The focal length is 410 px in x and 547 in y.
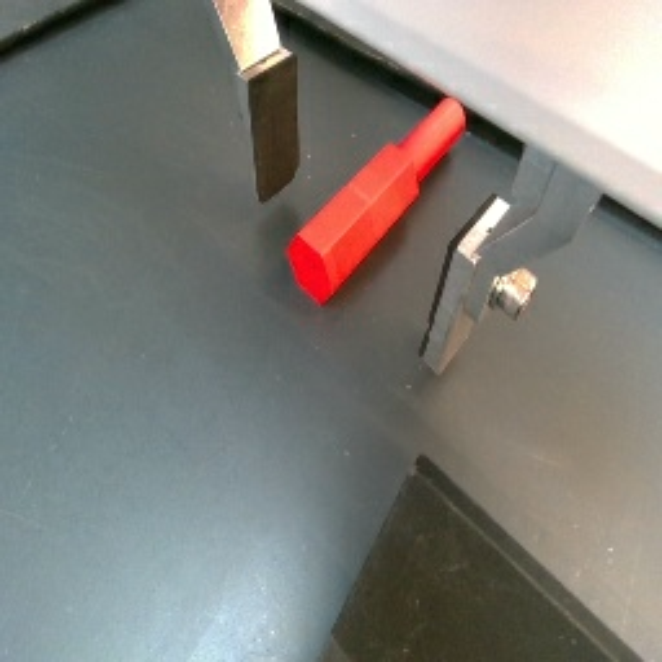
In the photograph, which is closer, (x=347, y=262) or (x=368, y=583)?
(x=368, y=583)

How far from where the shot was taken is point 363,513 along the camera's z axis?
0.385ft

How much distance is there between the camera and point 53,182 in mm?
178

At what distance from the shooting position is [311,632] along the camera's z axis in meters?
0.103

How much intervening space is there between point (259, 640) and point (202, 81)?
0.204 metres

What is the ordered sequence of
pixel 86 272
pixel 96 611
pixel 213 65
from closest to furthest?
1. pixel 96 611
2. pixel 86 272
3. pixel 213 65

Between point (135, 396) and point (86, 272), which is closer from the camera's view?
point (135, 396)

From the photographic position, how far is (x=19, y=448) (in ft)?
0.404

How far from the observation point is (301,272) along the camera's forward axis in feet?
0.480

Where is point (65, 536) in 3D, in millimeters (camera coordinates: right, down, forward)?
(-72, 43, 112)

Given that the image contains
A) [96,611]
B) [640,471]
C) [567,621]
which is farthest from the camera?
[640,471]

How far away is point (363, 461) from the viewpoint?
12.4 cm

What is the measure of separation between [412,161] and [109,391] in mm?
127

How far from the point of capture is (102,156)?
0.187m

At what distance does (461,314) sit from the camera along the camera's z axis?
0.390 ft

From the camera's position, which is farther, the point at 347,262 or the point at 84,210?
the point at 84,210

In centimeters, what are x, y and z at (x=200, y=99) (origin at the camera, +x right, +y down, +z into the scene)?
(-6.4, -9.2, 21.0)

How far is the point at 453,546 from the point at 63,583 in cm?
10.0

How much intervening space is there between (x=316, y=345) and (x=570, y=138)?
94 millimetres

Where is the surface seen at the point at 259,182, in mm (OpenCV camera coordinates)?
(-26, -47, 168)

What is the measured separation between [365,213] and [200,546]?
0.321ft

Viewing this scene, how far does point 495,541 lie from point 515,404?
0.066 meters

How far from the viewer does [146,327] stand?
0.145 m
